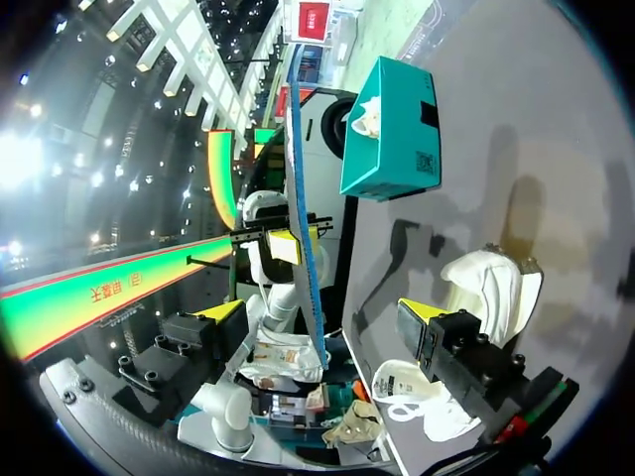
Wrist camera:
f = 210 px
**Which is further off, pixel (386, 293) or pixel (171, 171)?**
pixel (171, 171)

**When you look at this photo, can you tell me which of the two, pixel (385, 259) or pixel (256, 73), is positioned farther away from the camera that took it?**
pixel (256, 73)

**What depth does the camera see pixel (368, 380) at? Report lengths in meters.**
0.55

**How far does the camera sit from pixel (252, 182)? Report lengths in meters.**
2.61

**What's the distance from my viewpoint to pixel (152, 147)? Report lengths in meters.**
4.23

